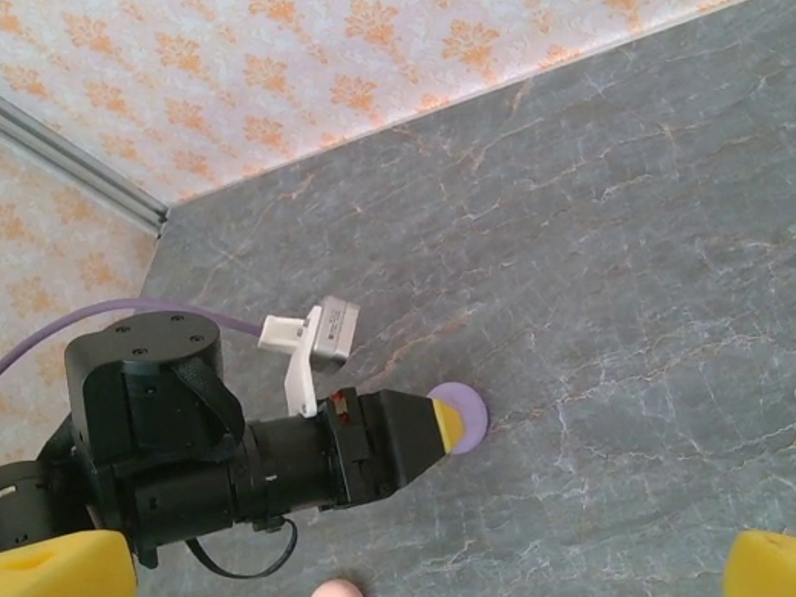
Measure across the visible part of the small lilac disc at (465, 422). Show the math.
Physical size ~ 5.0 cm
Edge pixels: (449, 382), (475, 446)
Apparent size = sqrt((475 - 449)**2 + (446 - 382)**2) = 69 px
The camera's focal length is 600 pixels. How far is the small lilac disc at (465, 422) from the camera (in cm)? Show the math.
Depth = focal length * physical size / apparent size = 600 * 5.0 / 69 = 43.5 cm
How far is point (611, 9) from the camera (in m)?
0.51
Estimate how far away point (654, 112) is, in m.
0.46
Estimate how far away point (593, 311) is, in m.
0.42
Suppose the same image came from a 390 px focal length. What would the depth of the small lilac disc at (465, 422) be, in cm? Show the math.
Depth = focal length * physical size / apparent size = 390 * 5.0 / 69 = 28.3 cm
